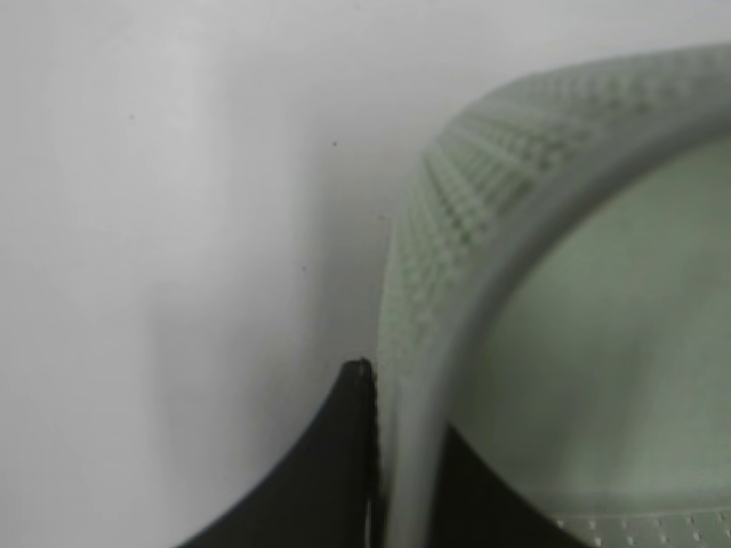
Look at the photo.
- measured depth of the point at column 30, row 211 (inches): 6
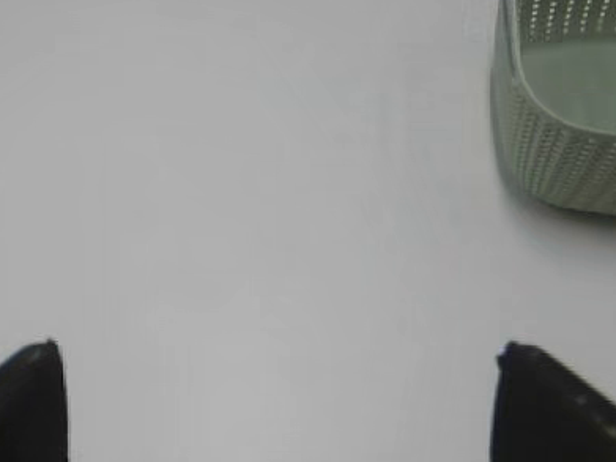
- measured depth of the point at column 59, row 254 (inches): 17
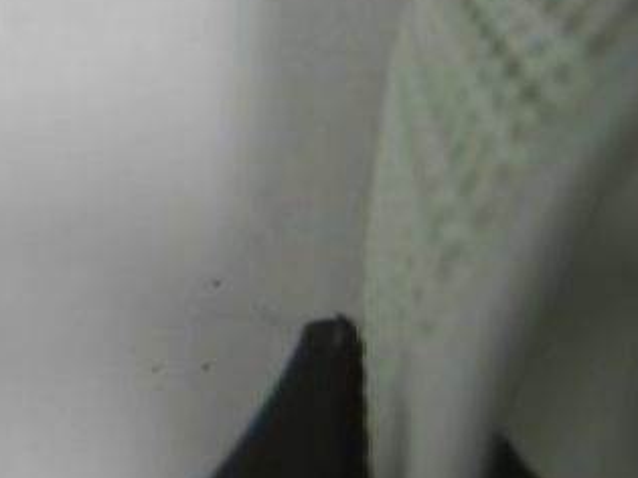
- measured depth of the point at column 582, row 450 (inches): 7
